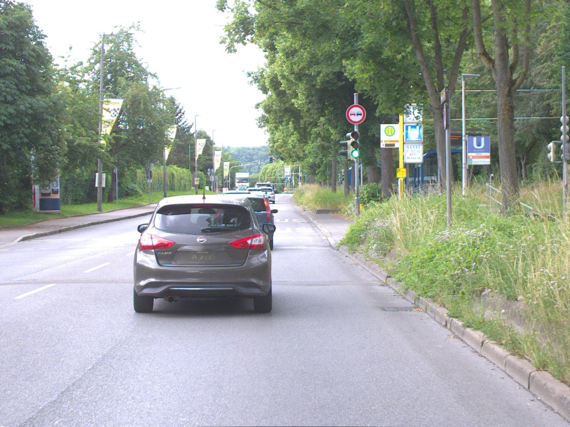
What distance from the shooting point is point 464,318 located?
13766mm

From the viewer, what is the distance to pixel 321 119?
66038 mm

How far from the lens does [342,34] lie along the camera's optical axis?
30369 millimetres

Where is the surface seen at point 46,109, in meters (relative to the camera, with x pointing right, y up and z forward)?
(-9.28, 4.04, 47.53)

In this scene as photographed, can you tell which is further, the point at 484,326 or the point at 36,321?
the point at 36,321

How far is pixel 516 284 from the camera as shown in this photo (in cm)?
1319

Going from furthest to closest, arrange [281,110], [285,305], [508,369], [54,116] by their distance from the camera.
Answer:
[281,110]
[54,116]
[285,305]
[508,369]

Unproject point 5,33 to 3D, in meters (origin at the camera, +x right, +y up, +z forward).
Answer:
(-10.91, 6.98, 47.56)

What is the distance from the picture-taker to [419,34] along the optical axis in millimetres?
30407

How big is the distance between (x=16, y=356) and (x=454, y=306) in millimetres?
5743

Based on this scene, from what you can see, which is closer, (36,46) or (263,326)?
(263,326)

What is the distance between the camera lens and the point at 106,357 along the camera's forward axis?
38.3 feet

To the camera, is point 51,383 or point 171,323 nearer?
point 51,383

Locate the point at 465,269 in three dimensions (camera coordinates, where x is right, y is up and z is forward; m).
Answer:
(2.37, -0.74, 16.07)

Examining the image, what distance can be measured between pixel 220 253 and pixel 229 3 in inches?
633

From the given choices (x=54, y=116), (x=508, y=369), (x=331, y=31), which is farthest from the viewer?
(x=54, y=116)

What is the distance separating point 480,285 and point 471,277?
542 millimetres

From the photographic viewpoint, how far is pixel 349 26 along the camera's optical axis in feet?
99.5

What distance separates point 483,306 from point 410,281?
6.27m

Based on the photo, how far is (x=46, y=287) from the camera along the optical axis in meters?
20.3

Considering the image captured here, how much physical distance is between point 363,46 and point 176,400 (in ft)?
72.6

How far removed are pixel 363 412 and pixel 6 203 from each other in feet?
157

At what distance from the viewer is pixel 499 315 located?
37.5 ft
